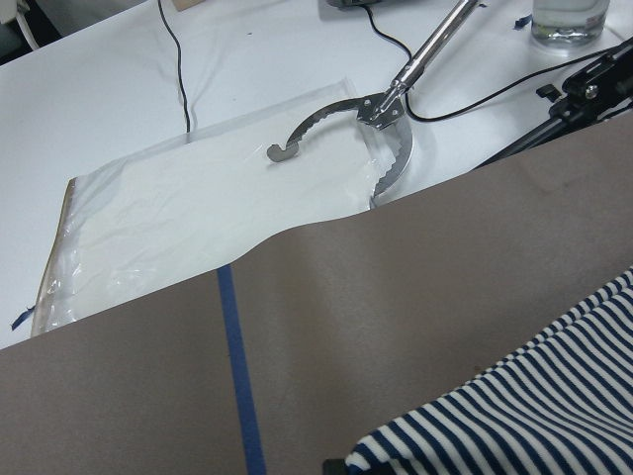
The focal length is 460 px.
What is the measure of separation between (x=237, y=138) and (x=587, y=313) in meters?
0.43

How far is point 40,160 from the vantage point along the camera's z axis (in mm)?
629

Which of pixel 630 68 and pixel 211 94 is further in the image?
pixel 211 94

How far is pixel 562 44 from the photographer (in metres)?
0.47

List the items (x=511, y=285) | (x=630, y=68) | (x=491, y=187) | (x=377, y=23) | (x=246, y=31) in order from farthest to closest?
(x=246, y=31), (x=377, y=23), (x=630, y=68), (x=491, y=187), (x=511, y=285)

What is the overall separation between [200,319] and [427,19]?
1.549 ft

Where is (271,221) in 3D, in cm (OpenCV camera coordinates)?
(-4.5, -1.9, 45.5)

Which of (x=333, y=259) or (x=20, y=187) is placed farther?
(x=20, y=187)

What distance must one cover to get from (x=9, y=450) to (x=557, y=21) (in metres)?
0.58

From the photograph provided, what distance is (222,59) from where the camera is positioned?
2.105 feet

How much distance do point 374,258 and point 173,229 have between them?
0.28 metres

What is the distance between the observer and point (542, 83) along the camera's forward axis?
0.46 metres

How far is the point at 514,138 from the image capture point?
434mm

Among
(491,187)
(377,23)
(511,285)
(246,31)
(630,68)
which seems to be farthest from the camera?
(246,31)

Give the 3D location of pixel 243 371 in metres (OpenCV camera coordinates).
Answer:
(-0.042, 0.075, 0.262)

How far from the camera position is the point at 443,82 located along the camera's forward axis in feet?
1.64

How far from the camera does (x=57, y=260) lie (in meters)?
0.51

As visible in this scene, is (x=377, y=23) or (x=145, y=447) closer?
(x=145, y=447)

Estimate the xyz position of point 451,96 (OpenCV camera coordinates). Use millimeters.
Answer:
(142, -151, 485)

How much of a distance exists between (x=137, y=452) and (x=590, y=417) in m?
0.22

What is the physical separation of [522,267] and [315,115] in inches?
12.25

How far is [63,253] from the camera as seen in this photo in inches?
20.02

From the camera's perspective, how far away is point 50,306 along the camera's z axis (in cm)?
47.0
